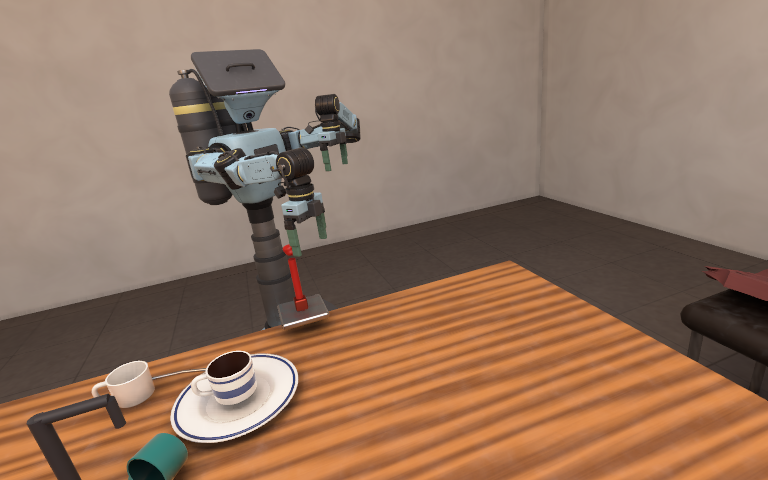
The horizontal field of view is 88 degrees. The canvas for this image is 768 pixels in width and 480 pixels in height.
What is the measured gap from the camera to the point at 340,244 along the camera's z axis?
3.863 metres

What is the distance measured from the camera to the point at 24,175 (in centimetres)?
292.1

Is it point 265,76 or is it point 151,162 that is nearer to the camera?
point 265,76

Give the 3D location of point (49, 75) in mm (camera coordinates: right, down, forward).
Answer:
(-2344, -1153, 2804)

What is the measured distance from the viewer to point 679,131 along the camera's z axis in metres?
3.016

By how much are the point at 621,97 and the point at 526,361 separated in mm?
3361

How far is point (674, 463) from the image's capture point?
25.14 inches

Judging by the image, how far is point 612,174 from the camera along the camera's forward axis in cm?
364.8

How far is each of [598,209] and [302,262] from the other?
2.869 meters

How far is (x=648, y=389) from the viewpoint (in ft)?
2.579

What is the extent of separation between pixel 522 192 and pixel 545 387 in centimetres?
400.6

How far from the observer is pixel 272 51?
10.634 ft

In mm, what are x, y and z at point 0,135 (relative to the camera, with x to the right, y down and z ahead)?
(-2692, -733, 2808)

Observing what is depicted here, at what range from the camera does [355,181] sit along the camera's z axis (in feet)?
12.504

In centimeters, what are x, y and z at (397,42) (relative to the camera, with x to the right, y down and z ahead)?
(12.0, -175.9, 356.3)

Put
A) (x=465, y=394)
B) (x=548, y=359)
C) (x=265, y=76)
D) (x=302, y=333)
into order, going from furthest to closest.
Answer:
(x=265, y=76), (x=302, y=333), (x=548, y=359), (x=465, y=394)

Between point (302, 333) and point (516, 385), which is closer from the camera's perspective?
point (516, 385)

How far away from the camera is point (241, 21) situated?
10.189 ft

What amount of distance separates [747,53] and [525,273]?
255.8cm

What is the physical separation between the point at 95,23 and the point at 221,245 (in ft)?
6.010

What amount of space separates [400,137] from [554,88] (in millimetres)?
1683

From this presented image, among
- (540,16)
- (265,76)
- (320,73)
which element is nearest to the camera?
(265,76)

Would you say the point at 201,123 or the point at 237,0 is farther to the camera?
the point at 237,0
